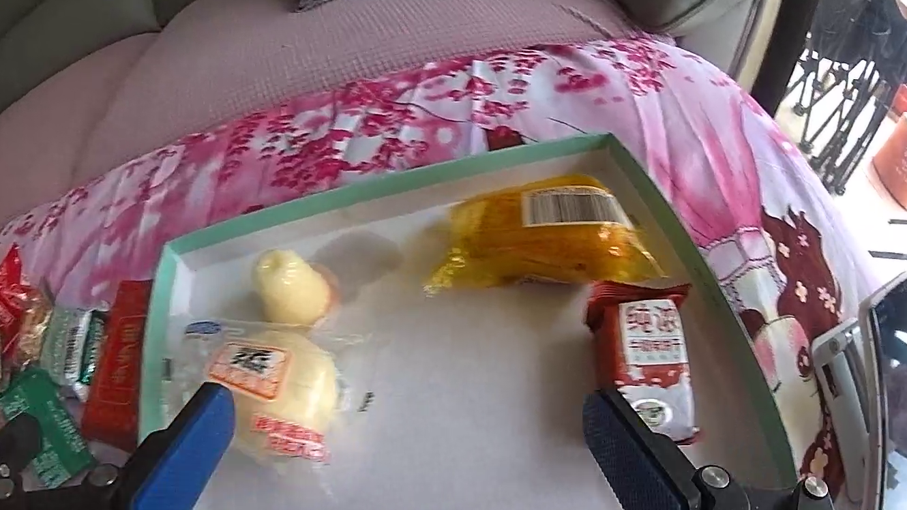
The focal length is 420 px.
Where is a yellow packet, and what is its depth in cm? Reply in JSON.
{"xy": [541, 232], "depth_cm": 17.8}
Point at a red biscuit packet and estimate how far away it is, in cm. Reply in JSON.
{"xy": [650, 350], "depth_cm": 15.9}
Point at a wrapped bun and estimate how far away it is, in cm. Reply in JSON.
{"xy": [275, 391], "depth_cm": 15.3}
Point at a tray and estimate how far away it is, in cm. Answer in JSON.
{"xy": [384, 198], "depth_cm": 24.6}
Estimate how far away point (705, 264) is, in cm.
17.4
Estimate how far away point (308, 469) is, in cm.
17.7
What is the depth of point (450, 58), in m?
0.356
